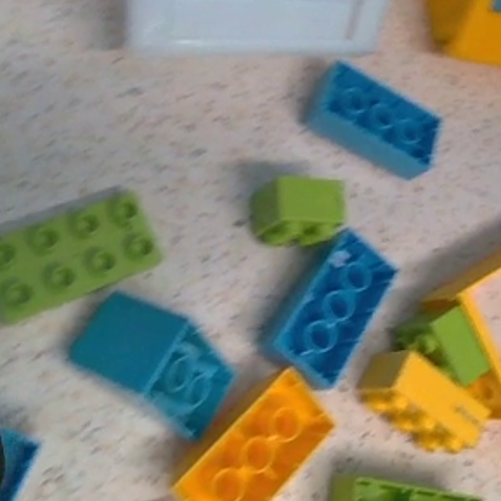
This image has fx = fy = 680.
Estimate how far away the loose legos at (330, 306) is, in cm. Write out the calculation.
Actual size ≈ 3.5 cm
Opposite edges: (299, 285), (365, 330)
Apparent size = √((365 − 299)² + (330 − 285)²) = 80 px
Depth = focal length × actual size ÷ apparent size = 680 × 3.5 ÷ 80 = 29.8 cm
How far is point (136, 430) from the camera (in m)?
0.257
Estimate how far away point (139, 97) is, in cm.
29.8
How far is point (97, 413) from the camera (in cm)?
25.3
